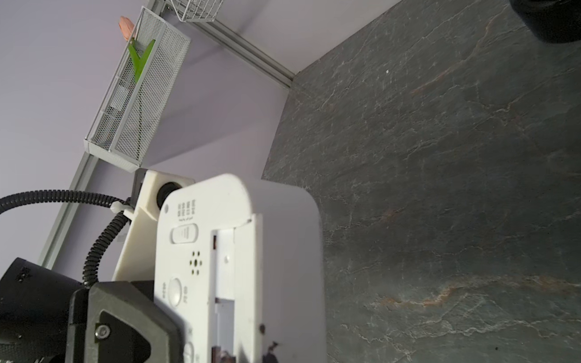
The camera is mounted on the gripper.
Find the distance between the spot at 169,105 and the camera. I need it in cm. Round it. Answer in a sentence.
The spot at 169,105 is at a depth of 71 centimetres.
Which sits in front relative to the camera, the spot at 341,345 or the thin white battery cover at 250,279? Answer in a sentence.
In the depth comparison of the spot at 341,345 and the thin white battery cover at 250,279, the closer one is the thin white battery cover at 250,279.
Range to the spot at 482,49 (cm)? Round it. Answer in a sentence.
Measured from the camera, the spot at 482,49 is 39 centimetres away.
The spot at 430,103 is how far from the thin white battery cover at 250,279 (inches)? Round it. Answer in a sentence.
The distance separating the thin white battery cover at 250,279 and the spot at 430,103 is roughly 16 inches.
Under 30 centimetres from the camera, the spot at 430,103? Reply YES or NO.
NO
